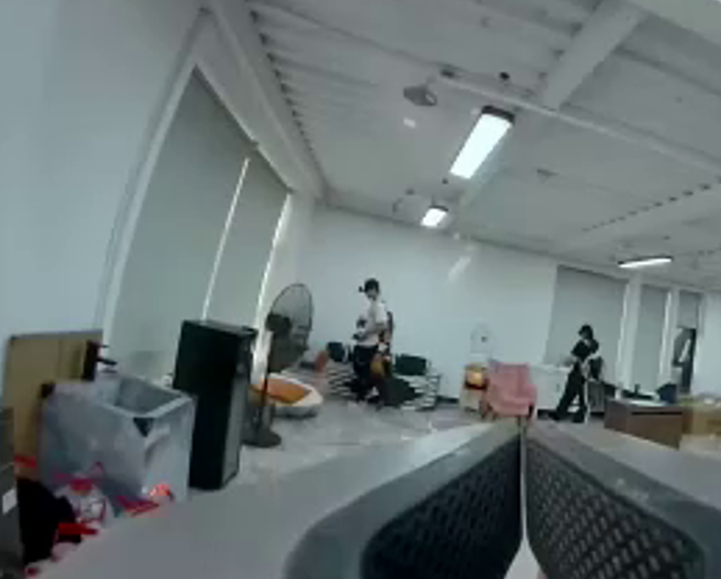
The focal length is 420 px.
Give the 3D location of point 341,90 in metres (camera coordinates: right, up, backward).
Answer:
(-0.217, 1.523, -3.130)

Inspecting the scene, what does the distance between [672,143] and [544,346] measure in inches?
153.86

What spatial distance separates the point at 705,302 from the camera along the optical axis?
463.3 centimetres

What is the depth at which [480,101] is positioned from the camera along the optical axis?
8.615 feet

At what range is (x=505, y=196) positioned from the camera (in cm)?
442.8

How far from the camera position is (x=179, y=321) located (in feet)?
11.479

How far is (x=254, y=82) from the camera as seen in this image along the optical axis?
9.555ft

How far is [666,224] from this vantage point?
365.1 centimetres

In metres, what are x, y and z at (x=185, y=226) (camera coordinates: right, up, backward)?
(-1.315, 0.432, -3.222)

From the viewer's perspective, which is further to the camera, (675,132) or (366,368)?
(366,368)

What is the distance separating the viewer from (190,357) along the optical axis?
2.826 m

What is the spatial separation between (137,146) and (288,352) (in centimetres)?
279.6

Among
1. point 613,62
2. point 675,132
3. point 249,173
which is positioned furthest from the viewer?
point 249,173

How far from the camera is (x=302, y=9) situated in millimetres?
2241

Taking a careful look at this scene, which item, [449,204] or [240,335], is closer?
[240,335]

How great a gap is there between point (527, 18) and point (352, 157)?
3040mm

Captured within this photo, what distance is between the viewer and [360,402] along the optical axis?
5792 millimetres

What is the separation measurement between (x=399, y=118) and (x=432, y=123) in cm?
28.8

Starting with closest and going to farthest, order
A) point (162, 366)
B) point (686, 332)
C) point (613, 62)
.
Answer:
point (613, 62) → point (162, 366) → point (686, 332)

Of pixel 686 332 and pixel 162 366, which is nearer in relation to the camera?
pixel 162 366

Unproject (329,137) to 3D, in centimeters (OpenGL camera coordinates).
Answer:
(-36.1, 151.1, -420.5)

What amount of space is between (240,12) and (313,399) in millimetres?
3856

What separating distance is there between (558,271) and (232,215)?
4.202 m
